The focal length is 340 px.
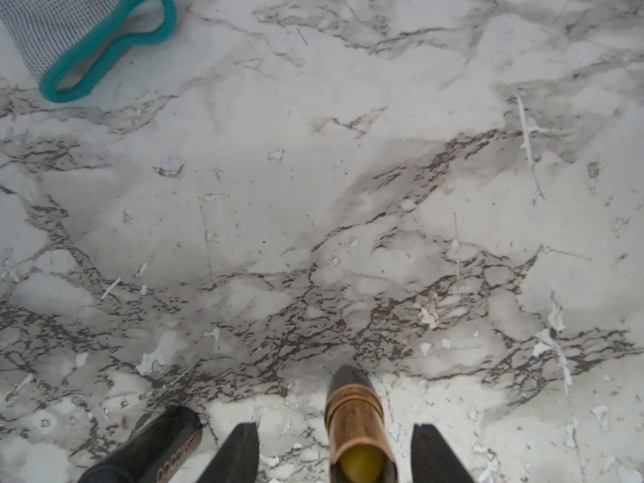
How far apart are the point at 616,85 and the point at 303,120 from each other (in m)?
0.143

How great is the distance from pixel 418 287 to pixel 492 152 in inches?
2.59

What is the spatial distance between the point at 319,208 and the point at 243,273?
4.2 cm

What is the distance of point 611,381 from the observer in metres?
0.139

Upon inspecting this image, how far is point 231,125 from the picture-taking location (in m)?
0.155

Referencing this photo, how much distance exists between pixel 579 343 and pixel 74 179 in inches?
9.07

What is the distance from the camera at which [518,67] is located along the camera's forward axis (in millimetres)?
154

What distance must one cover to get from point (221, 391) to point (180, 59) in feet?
0.464

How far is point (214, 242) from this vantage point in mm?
150

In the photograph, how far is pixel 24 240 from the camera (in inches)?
6.03

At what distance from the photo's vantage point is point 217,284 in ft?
0.487

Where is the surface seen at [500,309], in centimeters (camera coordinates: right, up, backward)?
(7.7, -2.7, -14.3)

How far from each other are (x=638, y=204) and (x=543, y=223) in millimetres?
43

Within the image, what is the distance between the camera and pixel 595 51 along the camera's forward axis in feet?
0.502

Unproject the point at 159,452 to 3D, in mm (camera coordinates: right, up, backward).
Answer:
(-55, -67, -115)

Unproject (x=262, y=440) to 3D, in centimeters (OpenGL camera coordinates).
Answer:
(-2.4, -7.8, -14.1)

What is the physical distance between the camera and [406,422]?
14.0 cm

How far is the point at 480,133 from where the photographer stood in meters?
0.151
